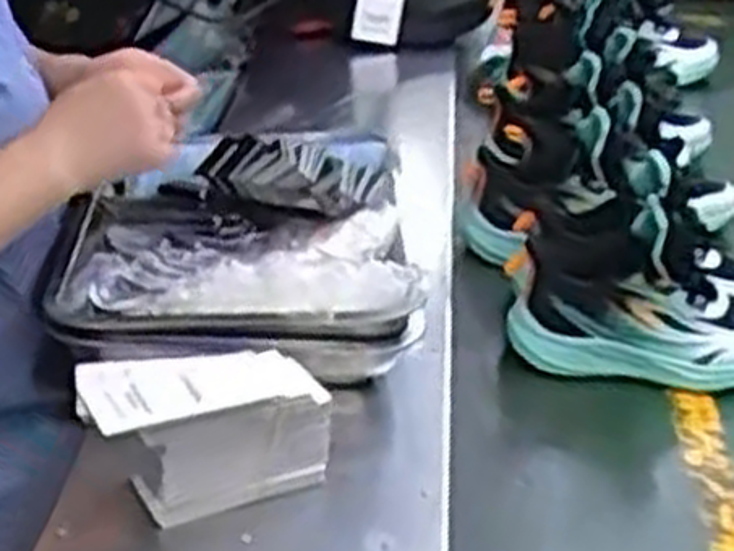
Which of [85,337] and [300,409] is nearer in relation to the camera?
[300,409]

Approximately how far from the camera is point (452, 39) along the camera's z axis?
157.8 centimetres

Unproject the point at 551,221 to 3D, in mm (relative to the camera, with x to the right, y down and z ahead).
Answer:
(143, -43, 1035)

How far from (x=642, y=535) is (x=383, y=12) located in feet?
2.86

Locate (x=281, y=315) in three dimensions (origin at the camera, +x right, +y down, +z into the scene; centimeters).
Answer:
(-5.8, 2.6, 85.7)

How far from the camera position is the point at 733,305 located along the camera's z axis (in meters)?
0.98

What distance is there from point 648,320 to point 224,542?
365 millimetres

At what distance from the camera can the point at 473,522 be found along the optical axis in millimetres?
837

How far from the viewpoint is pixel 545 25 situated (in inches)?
61.38

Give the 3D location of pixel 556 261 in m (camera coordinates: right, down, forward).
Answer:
(0.137, -0.010, 0.969)

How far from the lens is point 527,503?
2.840 ft

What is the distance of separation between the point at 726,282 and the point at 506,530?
0.30m

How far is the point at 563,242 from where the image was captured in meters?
1.00

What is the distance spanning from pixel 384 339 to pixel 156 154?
7.86 inches

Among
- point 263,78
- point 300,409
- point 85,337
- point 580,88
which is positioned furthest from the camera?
point 263,78

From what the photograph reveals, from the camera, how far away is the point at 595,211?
1067 millimetres

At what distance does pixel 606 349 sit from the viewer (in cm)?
95.1

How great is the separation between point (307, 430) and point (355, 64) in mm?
882

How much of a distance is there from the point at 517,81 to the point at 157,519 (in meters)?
0.71

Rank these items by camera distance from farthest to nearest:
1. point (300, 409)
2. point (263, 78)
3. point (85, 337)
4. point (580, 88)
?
point (263, 78) → point (580, 88) → point (85, 337) → point (300, 409)

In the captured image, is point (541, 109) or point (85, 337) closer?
point (85, 337)

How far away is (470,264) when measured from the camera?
45.14 inches
